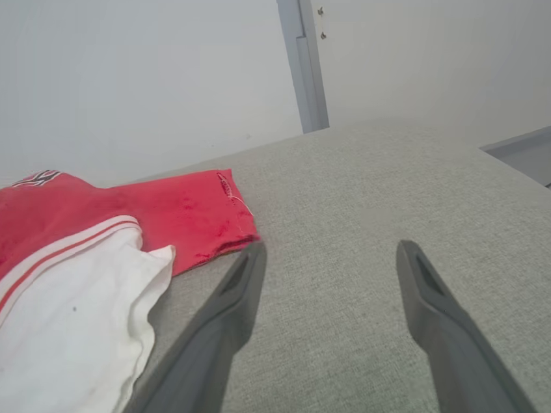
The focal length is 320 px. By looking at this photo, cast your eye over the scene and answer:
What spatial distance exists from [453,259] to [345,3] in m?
0.491

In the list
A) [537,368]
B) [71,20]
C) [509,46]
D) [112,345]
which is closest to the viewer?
[537,368]

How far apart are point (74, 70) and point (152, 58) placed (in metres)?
0.110

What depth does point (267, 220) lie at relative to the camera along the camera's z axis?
0.889 feet

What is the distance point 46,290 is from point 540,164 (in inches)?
39.98

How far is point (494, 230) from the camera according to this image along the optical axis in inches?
8.35

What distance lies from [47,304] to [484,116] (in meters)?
0.845

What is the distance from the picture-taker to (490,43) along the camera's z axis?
59.9cm

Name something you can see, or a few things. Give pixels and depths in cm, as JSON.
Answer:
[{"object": "garment", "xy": [71, 248], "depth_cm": 24.4}]

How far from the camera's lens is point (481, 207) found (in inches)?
9.18

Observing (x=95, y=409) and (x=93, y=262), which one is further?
(x=93, y=262)

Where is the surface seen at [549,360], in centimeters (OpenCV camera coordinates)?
(13.6, 7.8, 14.2)

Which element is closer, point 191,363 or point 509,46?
point 191,363

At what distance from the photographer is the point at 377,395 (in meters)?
0.151

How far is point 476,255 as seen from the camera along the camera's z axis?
0.198 metres

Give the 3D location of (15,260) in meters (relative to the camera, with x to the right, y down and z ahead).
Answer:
(-0.174, 0.036, 0.238)

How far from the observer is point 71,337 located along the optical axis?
0.675 feet

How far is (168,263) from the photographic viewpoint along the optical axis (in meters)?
0.229
